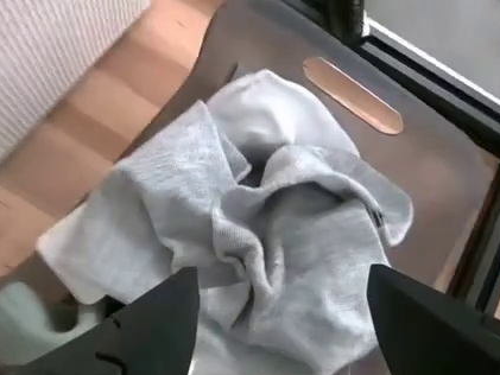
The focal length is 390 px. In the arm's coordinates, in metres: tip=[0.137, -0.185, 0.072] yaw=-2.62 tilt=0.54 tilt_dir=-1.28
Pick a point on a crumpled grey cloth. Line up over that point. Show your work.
Crumpled grey cloth: at (270, 226)
Where the gripper would land: (266, 277)
Offset right in the image ≈ 0.003 m
Offset up in the image ≈ 0.020 m
Image right, in the arm's axes = (cos(yaw), sin(yaw)) = (cos(-2.62), sin(-2.62)) = (-0.867, -0.498)
Image up, in the arm's axes = (-sin(yaw), cos(yaw)) = (0.498, -0.867)
Move = offset right × image right + offset up × image up = 0.003 × (-0.867, -0.498) + 0.020 × (0.498, -0.867) = (0.007, -0.019) m
Target = tip + move = (0.137, -0.185) + (0.007, -0.019) = (0.144, -0.204) m
Distance to move = √(0.007² + (-0.019)²) = 0.02025 m
Lined up already (within 0.02 m)? 0.02025 ≥ 0.02, so no
